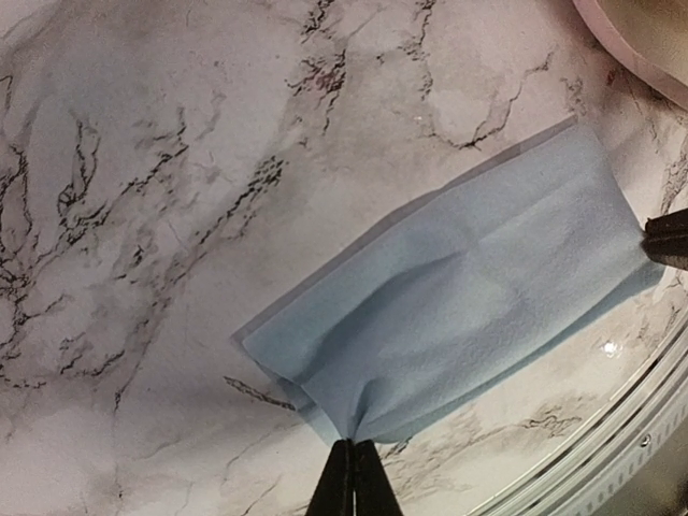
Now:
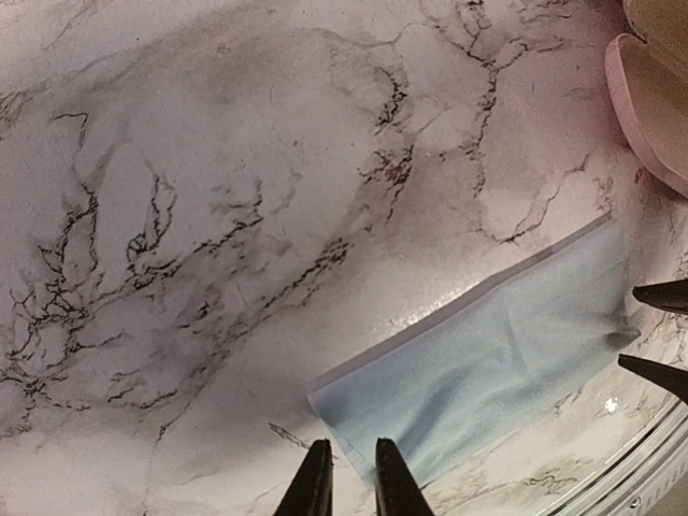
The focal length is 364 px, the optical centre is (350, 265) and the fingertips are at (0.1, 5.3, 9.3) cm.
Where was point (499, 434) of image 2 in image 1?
[487, 371]
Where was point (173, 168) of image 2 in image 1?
[95, 110]
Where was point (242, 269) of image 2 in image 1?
[172, 204]
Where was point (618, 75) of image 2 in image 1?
out of view
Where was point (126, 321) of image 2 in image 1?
[65, 282]
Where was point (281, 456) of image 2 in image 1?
[244, 413]
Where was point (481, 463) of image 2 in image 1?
[471, 406]
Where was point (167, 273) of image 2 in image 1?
[97, 221]
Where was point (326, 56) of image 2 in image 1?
out of view
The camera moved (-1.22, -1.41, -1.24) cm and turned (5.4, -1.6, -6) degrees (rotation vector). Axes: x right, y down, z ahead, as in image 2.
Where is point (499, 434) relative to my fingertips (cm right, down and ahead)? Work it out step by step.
In image 1: (487, 371)
Lens distortion: too large to triangulate
Depth ≈ 13.0 cm
Right of the camera ≈ 6.1 cm
Down from the camera ≈ 7.0 cm
Offset = (right, down, depth) - fingertips = (6.1, 7.0, 13.0) - (0.1, 5.3, 9.3) = (6.0, 1.7, 3.7) cm
Is that point where the fingertips would close? no
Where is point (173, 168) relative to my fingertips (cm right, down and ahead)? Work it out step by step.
In image 1: (95, 110)
Lens distortion: too large to triangulate
Depth ≈ 9.7 cm
Right of the camera ≈ -5.3 cm
Down from the camera ≈ -2.9 cm
Offset = (right, down, depth) - fingertips = (-5.3, -2.9, 9.7) - (0.1, 5.3, 9.3) = (-5.4, -8.2, 0.4) cm
Is that point where the fingertips would close? no
